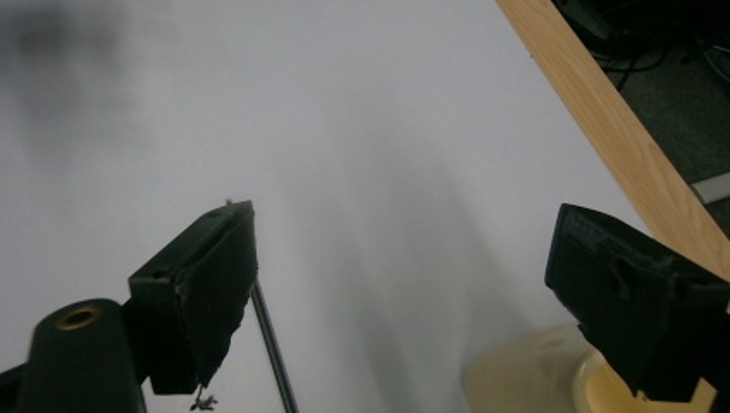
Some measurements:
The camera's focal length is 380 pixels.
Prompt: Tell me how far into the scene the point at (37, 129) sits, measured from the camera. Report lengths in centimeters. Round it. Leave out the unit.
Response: 26

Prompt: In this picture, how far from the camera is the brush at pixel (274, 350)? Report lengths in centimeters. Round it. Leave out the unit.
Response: 23

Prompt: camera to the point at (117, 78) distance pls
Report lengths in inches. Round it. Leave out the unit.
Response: 11

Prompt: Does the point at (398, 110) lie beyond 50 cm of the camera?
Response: no

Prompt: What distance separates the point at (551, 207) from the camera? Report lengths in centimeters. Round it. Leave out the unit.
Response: 30

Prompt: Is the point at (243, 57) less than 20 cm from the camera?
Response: no

